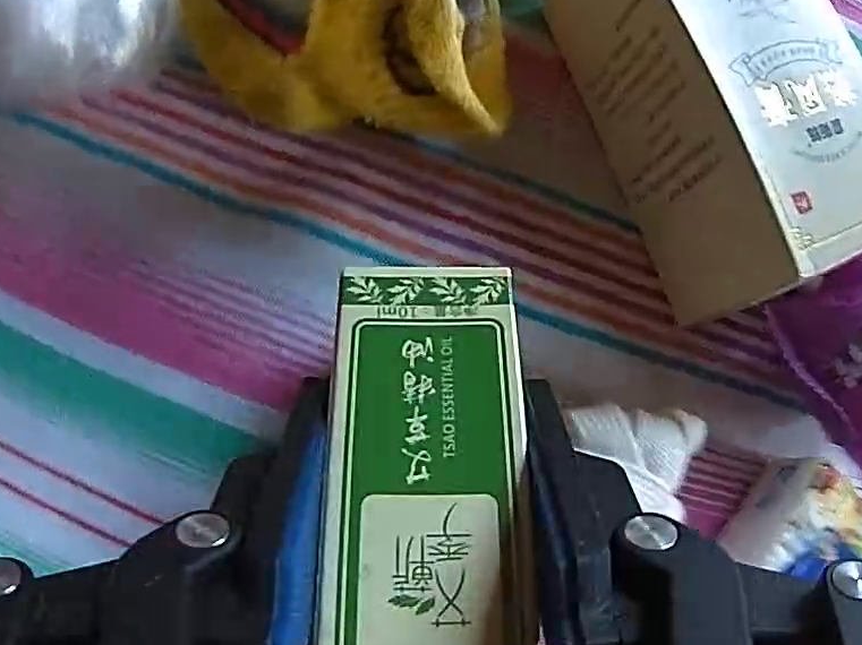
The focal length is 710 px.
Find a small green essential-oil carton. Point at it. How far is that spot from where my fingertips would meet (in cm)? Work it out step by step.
Where the fingertips would meet: pixel (427, 414), depth ≈ 12.9 cm
Small green essential-oil carton: pixel (429, 521), depth ≈ 9.4 cm
Forward = object depth - fingertip depth = 9.4 - 12.9 = -3.5 cm
Right of the fingertips ≈ 0.0 cm
Down from the fingertips ≈ 0.6 cm
Total distance = √(forward² + right² + down²) = √((-3.5)² + 0.0² + 0.6²) = 3.6 cm
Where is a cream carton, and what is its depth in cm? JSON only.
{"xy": [739, 112], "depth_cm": 13.7}
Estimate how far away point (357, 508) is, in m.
0.096
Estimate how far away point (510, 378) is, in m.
0.109
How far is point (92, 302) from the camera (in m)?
0.152
